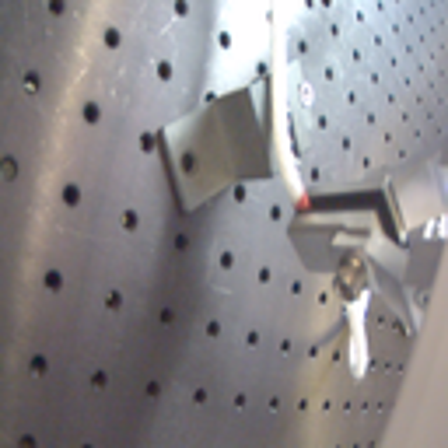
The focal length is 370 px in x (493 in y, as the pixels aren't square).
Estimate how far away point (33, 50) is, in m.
0.115
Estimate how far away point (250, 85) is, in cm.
13.9
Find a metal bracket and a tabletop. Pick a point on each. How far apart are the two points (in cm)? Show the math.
Metal bracket: at (218, 148), depth ≈ 16.1 cm
Tabletop: at (106, 334), depth ≈ 13.6 cm
Offset across the image ≈ 7.2 cm
Depth offset = 16.1 - 13.6 = 2.5 cm
Distance = sqrt(offset across the image^2 + depth offset^2) = sqrt(7.2^2 + 2.5^2) = 7.6 cm
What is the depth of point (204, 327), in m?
0.163
